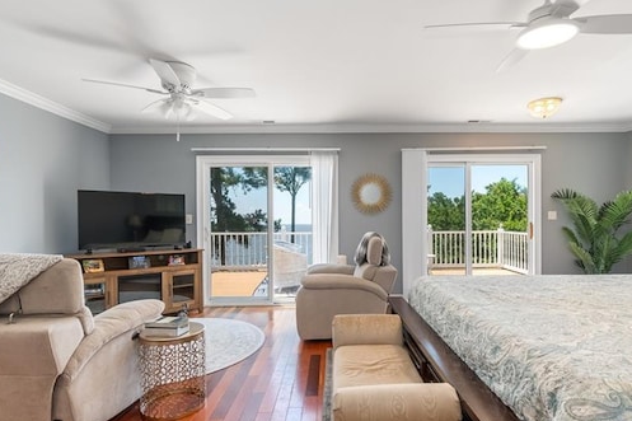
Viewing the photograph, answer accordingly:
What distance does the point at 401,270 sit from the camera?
4.82m

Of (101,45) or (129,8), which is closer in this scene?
(129,8)

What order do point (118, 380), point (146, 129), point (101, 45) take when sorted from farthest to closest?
1. point (146, 129)
2. point (101, 45)
3. point (118, 380)

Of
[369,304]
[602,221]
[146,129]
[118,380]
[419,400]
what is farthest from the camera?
[146,129]

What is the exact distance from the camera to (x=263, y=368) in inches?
112

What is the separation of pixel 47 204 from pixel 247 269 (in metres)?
2.47

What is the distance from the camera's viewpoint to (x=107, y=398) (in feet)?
6.69

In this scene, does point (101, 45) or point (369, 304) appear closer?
point (101, 45)

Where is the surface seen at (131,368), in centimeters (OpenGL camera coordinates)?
(-114, -98, -223)

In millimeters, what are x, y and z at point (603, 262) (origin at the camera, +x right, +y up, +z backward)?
(3600, -653, -4202)

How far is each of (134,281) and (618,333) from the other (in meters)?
4.57

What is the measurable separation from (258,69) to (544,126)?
396 cm

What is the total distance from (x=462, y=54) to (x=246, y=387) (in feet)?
9.78

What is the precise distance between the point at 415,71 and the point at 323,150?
196 centimetres

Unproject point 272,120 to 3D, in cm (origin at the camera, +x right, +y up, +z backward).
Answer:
(-54, 116, -472)

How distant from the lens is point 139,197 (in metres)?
4.53

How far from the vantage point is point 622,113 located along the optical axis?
423cm

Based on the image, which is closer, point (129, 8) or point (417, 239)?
point (129, 8)

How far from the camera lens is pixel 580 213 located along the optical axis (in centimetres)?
439

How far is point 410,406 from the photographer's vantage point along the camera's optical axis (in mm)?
1207

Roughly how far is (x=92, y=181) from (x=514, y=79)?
16.6 ft

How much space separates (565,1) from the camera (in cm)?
175

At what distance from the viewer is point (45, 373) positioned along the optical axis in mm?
1779
